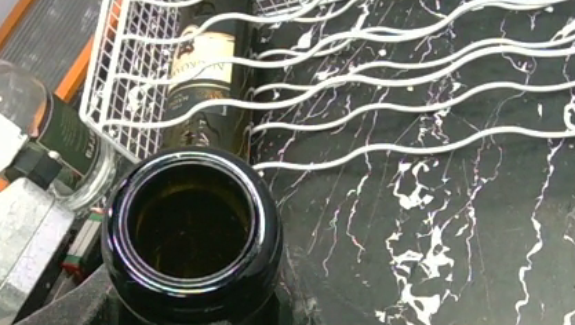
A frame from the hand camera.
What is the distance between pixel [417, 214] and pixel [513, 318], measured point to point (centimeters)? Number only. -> 10.0
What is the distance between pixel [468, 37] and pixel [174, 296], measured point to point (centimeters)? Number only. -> 47.1
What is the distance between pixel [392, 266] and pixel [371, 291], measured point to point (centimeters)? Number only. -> 2.4
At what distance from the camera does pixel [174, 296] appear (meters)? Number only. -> 0.097
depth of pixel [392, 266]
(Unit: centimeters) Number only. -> 44.8
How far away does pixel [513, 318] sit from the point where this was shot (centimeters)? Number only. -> 40.3
